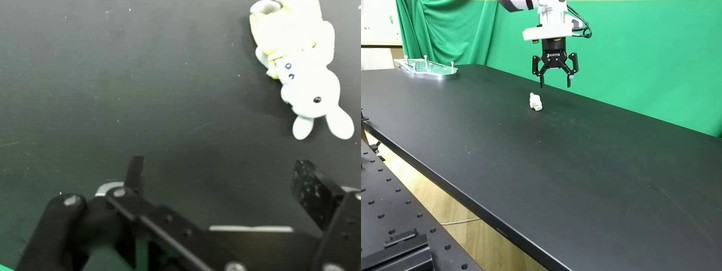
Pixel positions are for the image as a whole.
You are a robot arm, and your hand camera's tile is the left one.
(1) Of the bunny @ [307, 56] and the surface at [357, 87], which is a longer way from the camera?
Solution: surface at [357, 87]
(2) What's the camera depth reading for the surface at [186, 216]? Give it in centimetres. Leave out the unit.
Solution: 25.1
(3) Where along the depth axis is the surface at [132, 93], counting from the camera? Give it in centimetres. Leave out the unit.
Solution: 22.6
(4) I need to know: is the surface at [314, 209] nearer the camera than the surface at [278, 195] is?
Solution: yep
(5) Does the surface at [93, 183] appear deeper in the image than the surface at [327, 74]?
Solution: yep
(6) what is distance between the surface at [314, 209] and the bunny @ [307, 56]
Give it in centimetres. Leave out the unit.
Solution: 8.8
